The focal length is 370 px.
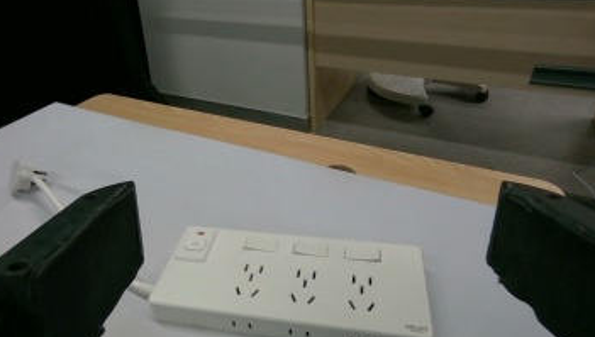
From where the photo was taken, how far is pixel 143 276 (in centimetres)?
32.9

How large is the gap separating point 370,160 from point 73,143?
1.446 feet

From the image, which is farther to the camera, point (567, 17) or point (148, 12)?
point (148, 12)

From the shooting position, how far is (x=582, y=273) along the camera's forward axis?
0.228ft

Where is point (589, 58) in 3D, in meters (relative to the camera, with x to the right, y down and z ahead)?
(0.905, -0.343, 1.182)

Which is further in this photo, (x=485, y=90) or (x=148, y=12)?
(x=485, y=90)

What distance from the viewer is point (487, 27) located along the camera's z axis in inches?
49.30

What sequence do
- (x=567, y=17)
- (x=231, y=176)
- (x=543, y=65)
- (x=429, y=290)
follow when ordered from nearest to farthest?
(x=429, y=290), (x=231, y=176), (x=567, y=17), (x=543, y=65)

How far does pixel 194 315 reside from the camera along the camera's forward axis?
27.9 centimetres

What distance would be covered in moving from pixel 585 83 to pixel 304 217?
127.5cm

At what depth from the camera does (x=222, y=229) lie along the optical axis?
1.238 feet

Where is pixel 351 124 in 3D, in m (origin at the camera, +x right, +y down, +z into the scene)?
(0.265, -0.218, 1.841)

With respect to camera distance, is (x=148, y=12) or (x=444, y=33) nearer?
(x=444, y=33)

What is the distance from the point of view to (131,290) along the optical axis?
313 millimetres

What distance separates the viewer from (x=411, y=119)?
1.857 metres

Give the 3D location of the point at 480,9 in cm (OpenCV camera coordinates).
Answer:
(60.0, -52.4, 123.3)

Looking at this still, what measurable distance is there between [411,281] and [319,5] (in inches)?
53.61

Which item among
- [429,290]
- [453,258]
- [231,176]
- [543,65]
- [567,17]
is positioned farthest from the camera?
[543,65]

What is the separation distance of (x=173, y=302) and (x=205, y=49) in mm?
1627

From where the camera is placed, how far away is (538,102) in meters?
1.951

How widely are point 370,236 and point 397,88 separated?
163.7 cm

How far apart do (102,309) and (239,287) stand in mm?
224

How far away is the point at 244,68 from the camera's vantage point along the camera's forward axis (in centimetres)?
169.5
